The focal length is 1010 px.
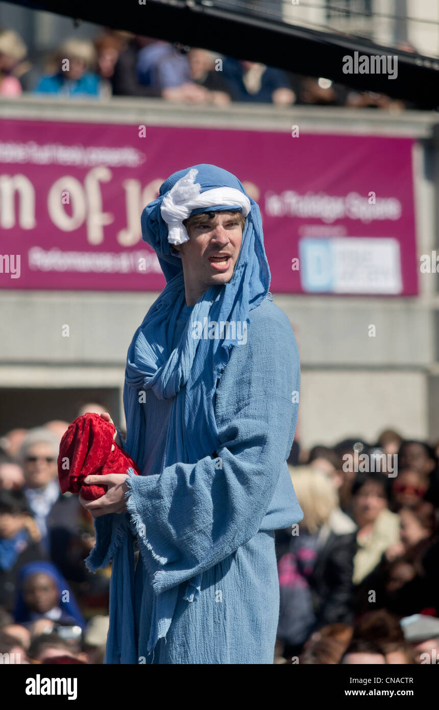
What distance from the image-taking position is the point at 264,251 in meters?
3.02

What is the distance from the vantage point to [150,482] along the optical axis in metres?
2.74

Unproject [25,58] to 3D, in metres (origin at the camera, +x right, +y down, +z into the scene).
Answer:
(-2.07, -3.17, 10.80)

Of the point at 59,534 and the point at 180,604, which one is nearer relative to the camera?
the point at 180,604

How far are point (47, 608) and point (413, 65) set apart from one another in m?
3.70

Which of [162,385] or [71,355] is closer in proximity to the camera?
[162,385]

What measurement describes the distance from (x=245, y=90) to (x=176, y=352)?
28.4 ft

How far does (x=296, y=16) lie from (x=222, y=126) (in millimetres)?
2784

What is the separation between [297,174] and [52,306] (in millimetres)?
2956

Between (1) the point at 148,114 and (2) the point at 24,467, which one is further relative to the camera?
(1) the point at 148,114

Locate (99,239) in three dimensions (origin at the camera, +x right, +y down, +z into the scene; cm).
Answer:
(-122, -118, 1030)

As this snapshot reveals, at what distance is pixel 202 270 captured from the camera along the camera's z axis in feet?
9.58

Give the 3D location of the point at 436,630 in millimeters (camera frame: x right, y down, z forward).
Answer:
(1166, 1479, 5426)

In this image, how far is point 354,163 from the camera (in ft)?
36.1

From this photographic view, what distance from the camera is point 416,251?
36.5ft

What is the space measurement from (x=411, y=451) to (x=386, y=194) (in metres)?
4.32

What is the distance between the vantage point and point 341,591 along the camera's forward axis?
6.36 meters

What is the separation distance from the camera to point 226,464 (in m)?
2.68

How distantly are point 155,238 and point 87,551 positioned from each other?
4.10m

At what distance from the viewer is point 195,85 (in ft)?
35.3

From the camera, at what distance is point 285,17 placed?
6.00 m
